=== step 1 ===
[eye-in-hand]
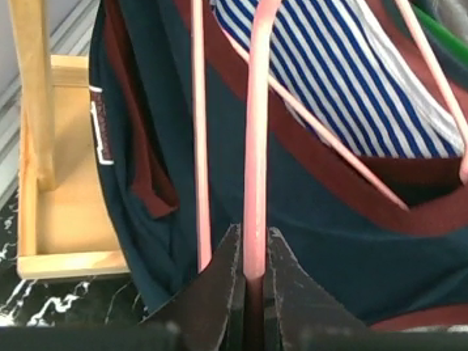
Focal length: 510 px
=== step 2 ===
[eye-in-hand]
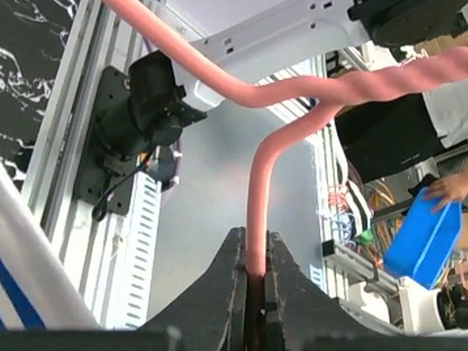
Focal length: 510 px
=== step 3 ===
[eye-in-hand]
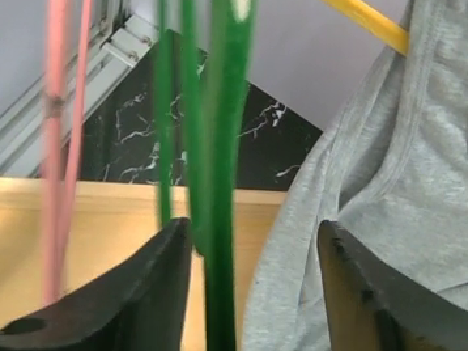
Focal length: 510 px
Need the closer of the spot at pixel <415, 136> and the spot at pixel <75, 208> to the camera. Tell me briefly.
Going with the spot at pixel <415, 136>.
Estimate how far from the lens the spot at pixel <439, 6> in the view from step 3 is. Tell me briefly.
Roughly 22.7 centimeters from the viewpoint.
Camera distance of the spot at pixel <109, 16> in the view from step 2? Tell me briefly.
72.5 centimeters.
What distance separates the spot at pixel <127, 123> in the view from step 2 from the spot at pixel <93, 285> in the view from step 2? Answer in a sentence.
They're about 18.2 centimeters apart.
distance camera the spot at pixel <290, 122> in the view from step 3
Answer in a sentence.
It's about 66.2 centimeters away.
